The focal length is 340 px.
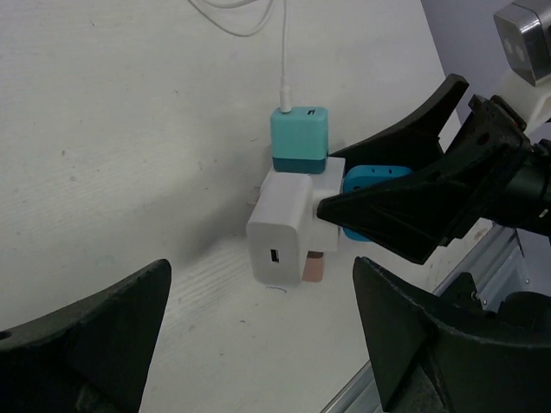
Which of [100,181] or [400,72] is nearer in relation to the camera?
[100,181]

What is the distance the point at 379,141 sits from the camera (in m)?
0.273

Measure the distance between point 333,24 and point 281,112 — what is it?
0.237m

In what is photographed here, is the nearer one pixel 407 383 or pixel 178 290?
pixel 407 383

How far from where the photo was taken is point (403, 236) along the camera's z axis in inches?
9.16

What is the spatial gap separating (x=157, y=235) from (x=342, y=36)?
330 mm

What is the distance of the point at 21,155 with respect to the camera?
0.738ft

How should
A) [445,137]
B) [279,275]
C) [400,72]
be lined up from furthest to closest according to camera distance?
[445,137], [400,72], [279,275]

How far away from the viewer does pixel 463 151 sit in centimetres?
19.4

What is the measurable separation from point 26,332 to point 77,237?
7.10 inches

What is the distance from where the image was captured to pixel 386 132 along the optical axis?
271 millimetres

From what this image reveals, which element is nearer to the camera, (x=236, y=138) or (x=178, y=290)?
(x=178, y=290)

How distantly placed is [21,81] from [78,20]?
0.213ft

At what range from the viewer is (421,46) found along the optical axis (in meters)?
0.518

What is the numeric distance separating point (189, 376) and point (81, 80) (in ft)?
0.791

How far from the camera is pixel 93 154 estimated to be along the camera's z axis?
0.249 meters

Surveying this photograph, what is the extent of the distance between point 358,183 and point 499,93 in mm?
111

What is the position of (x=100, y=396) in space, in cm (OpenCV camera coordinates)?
(-4.7, 5.0, 8.9)

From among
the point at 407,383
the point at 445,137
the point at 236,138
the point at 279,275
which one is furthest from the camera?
the point at 445,137

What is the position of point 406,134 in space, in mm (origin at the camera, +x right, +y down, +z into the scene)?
(104, -57, 265)

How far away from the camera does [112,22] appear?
0.268 m

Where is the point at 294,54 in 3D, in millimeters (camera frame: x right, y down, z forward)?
(21, -167, 370)

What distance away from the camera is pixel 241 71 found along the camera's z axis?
12.95 inches
